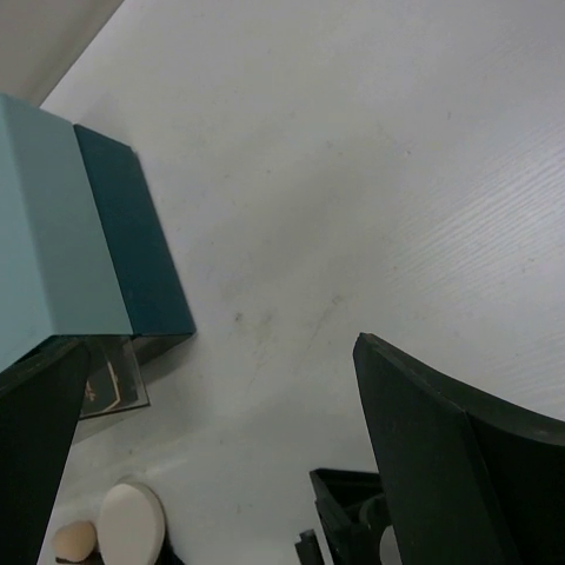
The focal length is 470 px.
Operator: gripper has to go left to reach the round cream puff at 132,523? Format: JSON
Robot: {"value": true}
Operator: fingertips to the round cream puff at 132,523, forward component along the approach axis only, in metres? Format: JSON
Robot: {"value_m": 0.035}
